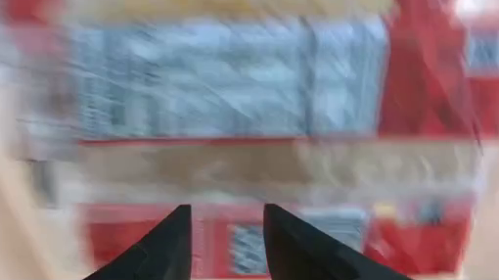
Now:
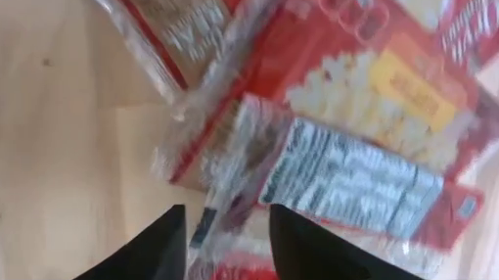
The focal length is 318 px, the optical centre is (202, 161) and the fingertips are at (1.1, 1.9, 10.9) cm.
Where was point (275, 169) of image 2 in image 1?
[85, 96]
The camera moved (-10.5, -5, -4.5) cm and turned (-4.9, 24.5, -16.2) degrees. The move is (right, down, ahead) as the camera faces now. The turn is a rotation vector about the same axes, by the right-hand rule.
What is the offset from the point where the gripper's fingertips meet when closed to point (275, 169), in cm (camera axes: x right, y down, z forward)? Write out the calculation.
Same point in image 1: (85, 96)
Lens distortion: small
With the camera's turn undone = (85, 96) rotated by (4.9, -24.5, 16.2) degrees = (-78, -22)
Parallax in x = -78 - 275 = -353 px
Pixels from centre = -78 - 202 = -280 px
Depth = (focal length · move right - pixels from centre · move ahead) / parallax = (318 · (-10.5) - (-280) · (-4.5)) / (-353) = (-3339 - 1260) / (-353) = -4599 / (-353) = 13.0 cm
Right of the camera = (x - centre x) · depth / focal length = (275 - 202) · 13.0 / 318 = 3.0 cm
Down from the camera = (y - centre y) · depth / focal length = (169 - 161) · 13.0 / 318 = 0.3 cm
Offset = (right, down, depth) - fingertips = (3.0, 0.3, 13.0) - (1.1, 1.9, 10.9) = (1.9, -1.6, 2.1) cm
Would closing now pinch that exact spot? no
